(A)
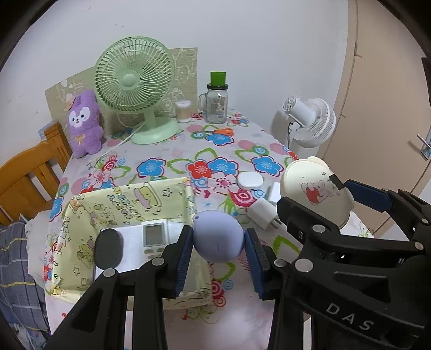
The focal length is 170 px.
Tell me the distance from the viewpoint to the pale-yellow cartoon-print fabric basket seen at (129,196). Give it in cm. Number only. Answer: 21.3
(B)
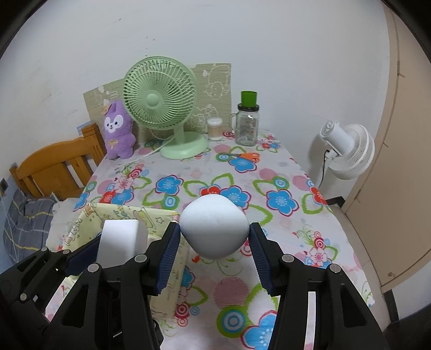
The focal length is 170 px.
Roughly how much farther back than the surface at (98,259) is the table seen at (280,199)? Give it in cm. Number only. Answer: 26.6
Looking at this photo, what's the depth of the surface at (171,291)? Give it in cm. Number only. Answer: 18.5
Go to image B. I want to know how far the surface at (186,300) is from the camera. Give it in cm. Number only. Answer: 21.8
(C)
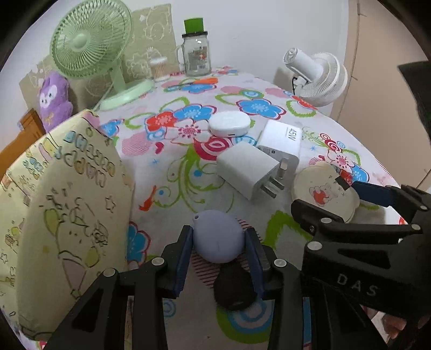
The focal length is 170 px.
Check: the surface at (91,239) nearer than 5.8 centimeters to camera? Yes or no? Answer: No.
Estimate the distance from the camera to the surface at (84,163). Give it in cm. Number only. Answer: 8.0
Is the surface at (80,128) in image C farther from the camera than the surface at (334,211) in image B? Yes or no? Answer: No.
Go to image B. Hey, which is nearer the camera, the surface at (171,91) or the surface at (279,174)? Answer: surface at (171,91)
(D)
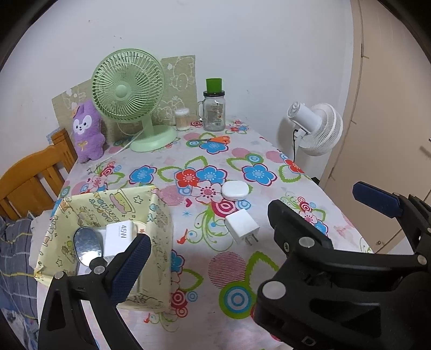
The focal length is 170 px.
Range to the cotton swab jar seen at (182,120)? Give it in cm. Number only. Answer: 55.4
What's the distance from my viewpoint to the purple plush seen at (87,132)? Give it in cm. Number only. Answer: 41.2
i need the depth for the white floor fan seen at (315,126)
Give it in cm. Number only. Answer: 63.4
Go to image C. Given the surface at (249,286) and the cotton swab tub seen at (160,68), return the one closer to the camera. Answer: surface at (249,286)
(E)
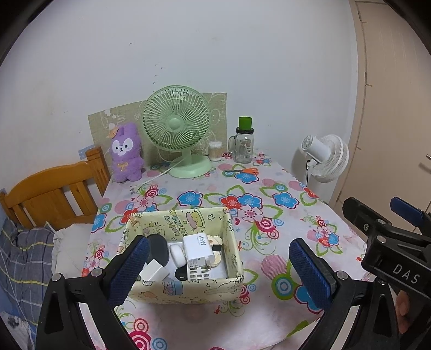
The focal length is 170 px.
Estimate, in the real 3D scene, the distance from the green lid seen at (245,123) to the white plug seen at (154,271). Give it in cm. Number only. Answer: 56.5
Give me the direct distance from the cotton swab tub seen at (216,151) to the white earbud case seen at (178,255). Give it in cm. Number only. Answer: 49.5
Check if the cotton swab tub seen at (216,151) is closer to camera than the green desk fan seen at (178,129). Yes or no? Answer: No.
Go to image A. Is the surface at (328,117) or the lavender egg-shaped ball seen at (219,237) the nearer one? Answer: lavender egg-shaped ball seen at (219,237)
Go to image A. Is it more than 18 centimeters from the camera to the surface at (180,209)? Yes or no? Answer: Yes.
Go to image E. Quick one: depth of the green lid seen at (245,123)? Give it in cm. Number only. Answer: 61.8
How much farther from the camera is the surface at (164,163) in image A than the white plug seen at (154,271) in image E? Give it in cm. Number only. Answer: 14.8
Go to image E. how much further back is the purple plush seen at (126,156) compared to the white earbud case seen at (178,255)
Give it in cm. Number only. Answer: 28.3
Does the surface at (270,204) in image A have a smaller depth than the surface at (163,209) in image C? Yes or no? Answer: No.
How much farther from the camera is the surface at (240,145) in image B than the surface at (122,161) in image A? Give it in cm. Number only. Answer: 16.4
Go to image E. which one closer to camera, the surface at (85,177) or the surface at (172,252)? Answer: surface at (172,252)
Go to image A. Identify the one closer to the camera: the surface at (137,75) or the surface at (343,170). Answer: surface at (137,75)
